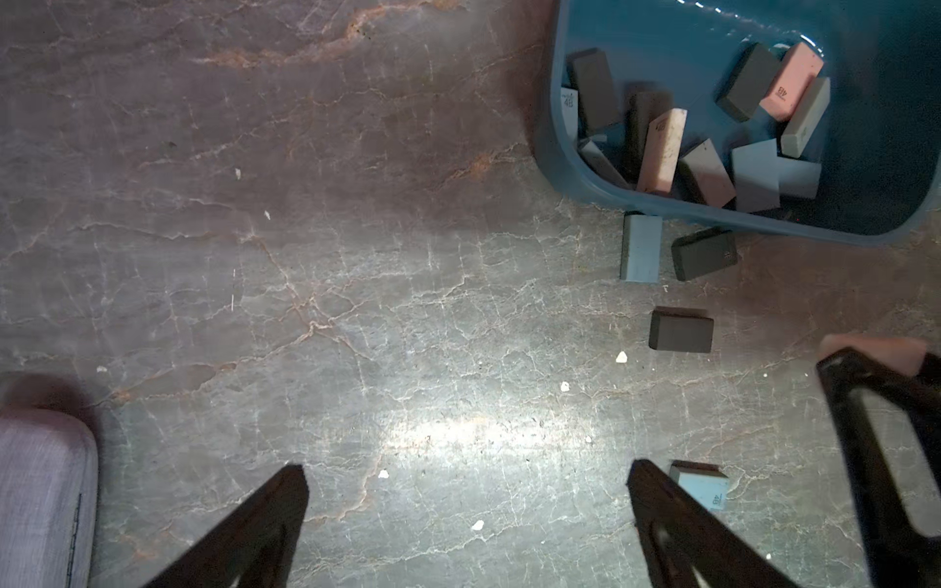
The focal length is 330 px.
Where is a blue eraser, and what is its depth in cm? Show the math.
Pixel: (642, 227)
Edge pixels: (622, 246), (660, 249)
Apparent size = √((660 − 622)² + (249 − 246)²) = 38 px
True size ≈ 2.8 cm
Depth = focal length × true size / apparent size = 330 × 2.8 / 38 = 24.3 cm
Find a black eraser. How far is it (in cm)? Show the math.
Pixel: (678, 331)
Edge pixels: (650, 329), (712, 337)
Apparent size = √((712 − 650)² + (337 − 329)²) = 63 px
True size ≈ 4.8 cm
Depth = focal length × true size / apparent size = 330 × 4.8 / 63 = 25.1 cm
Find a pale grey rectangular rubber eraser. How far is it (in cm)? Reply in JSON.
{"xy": [815, 101], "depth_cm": 23.0}
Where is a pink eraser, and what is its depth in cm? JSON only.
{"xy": [802, 64], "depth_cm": 23.7}
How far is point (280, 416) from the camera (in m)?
0.222
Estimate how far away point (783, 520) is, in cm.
27.8
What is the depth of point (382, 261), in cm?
22.4
